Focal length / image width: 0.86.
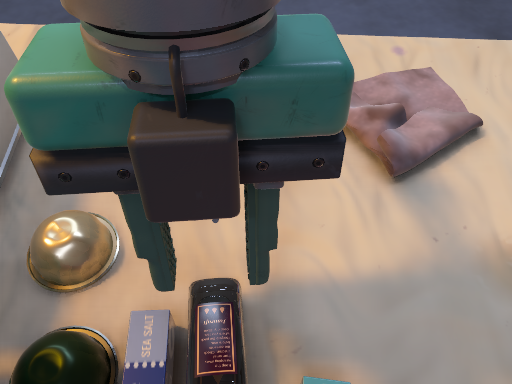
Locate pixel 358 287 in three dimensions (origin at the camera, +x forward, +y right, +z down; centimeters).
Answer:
(27.1, 6.3, 5.9)

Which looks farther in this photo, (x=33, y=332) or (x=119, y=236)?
(x=119, y=236)

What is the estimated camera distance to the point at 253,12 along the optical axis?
0.393ft

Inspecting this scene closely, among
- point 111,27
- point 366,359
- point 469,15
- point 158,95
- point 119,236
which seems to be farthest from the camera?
point 469,15

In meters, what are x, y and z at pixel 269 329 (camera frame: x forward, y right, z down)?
(0.255, 0.008, 0.079)

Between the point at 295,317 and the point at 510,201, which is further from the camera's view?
the point at 510,201

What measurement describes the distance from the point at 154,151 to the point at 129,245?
174mm

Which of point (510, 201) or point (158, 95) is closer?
point (158, 95)

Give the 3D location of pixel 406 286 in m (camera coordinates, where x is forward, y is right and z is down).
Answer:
(0.272, 0.093, 0.058)

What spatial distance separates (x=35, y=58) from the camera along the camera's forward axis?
5.60 inches

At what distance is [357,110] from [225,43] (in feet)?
0.760

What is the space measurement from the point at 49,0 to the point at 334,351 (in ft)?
6.316

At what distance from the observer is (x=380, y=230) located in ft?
0.968

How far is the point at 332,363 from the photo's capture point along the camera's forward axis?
24.5 centimetres

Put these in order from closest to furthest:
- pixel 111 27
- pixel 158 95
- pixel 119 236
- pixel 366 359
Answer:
1. pixel 111 27
2. pixel 158 95
3. pixel 366 359
4. pixel 119 236

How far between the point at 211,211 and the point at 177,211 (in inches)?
0.43

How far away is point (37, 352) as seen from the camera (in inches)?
8.69

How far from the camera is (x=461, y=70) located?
39.2cm

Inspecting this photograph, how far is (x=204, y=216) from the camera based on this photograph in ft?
0.481

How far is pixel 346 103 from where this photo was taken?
147 millimetres

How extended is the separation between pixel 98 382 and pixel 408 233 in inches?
8.14

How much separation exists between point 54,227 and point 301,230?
0.154 metres

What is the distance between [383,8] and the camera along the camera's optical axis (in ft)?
5.741
